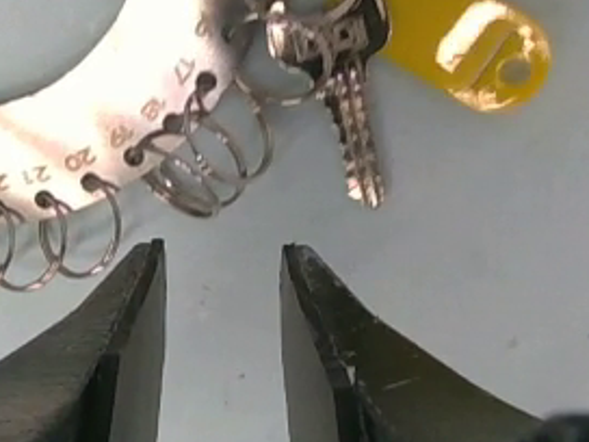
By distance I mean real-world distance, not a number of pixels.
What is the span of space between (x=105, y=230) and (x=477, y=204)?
8.4 cm

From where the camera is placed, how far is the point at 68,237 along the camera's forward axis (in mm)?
194

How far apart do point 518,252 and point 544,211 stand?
11 mm

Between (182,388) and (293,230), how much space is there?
4.9cm

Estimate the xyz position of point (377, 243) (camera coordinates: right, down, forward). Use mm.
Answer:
(18, 5, 195)

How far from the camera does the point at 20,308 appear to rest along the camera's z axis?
200mm

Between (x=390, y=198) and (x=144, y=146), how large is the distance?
0.056m

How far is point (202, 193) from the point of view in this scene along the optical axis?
19.0 cm

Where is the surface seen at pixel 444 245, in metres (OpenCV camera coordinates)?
(0.034, 0.005, 0.196)

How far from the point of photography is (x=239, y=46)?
177 mm

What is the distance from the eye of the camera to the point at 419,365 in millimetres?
94

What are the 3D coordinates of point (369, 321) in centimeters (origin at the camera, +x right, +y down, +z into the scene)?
(0.9, 1.2, 10.7)

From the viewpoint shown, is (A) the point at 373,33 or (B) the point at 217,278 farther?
(B) the point at 217,278

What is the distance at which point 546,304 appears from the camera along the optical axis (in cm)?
20.1

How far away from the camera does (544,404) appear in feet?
0.690

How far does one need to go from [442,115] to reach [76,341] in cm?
11.1

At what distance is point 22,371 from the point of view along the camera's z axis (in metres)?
0.088

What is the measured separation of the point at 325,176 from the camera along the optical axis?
0.190 m

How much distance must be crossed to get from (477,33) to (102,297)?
99mm
